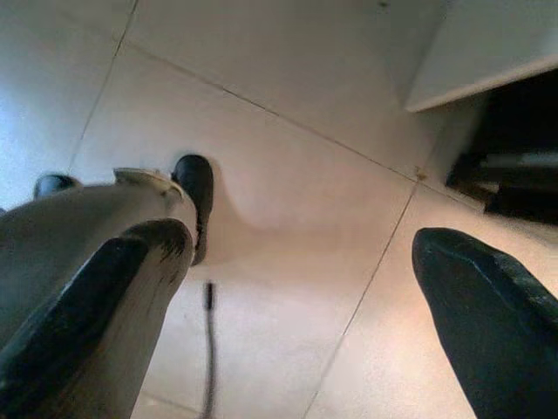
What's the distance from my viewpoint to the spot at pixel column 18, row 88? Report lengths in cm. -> 57.4 cm.
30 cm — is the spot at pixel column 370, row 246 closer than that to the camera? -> No.
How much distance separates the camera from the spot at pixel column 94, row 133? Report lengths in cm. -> 58.1 cm.
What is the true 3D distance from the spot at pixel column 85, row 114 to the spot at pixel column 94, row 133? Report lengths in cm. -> 3.3 cm.
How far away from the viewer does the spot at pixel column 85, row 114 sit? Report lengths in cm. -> 57.9 cm.
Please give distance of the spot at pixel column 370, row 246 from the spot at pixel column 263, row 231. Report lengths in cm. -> 19.0 cm.
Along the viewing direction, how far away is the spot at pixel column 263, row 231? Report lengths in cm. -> 60.8 cm.
